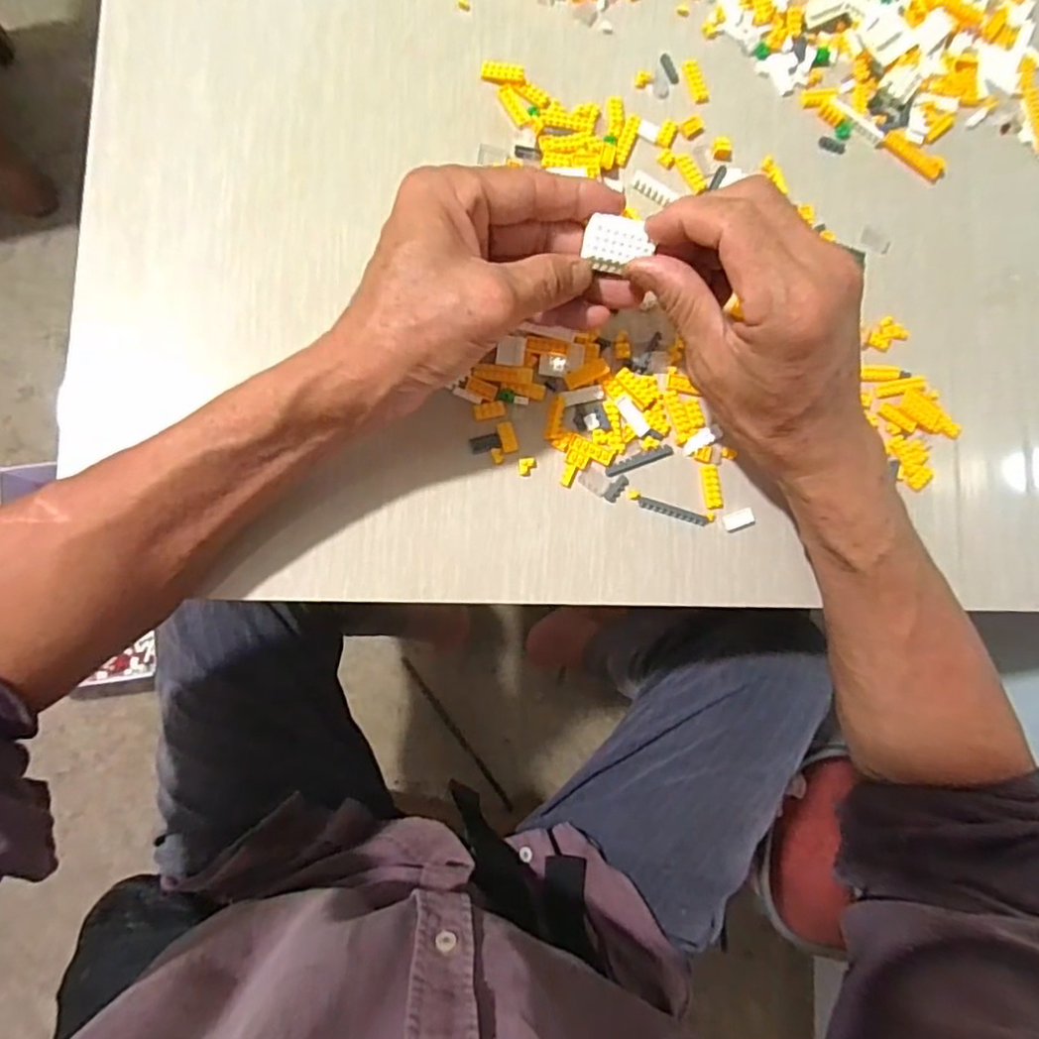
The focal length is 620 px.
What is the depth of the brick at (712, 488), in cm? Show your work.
Opposite edges: (707, 464), (715, 512)
Physical span ≈ 2.7 cm
Apparent span = sqrt((715 - 707)^2 + (512 - 464)^2) = 49 px
Distance from the camera = focal length * physical span / apparent span = 620 * 2.7 / 49 = 34.2 cm
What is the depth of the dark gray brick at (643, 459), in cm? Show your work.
Opposite edges: (605, 473), (672, 448)
Physical span ≈ 3.9 cm
Apparent span = sqrt((672 - 605)^2 + (473 - 448)^2) = 72 px
Distance from the camera = focal length * physical span / apparent span = 620 * 3.9 / 72 = 33.6 cm
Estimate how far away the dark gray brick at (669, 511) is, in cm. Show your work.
Opposite edges: (636, 500), (709, 522)
Physical span ≈ 4.2 cm
Apparent span = sqrt((709 - 636)^2 + (522 - 500)^2) = 76 px
Distance from the camera = focal length * physical span / apparent span = 620 * 4.2 / 76 = 34.3 cm
